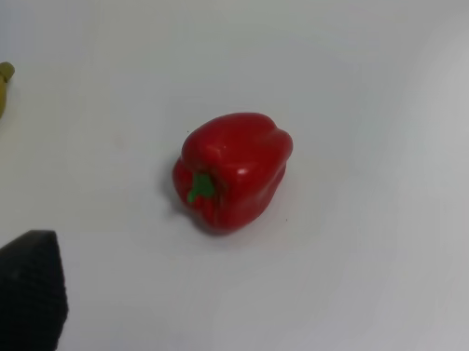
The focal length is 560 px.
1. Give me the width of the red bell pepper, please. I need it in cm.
7.3
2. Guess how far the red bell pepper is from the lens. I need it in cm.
37.3
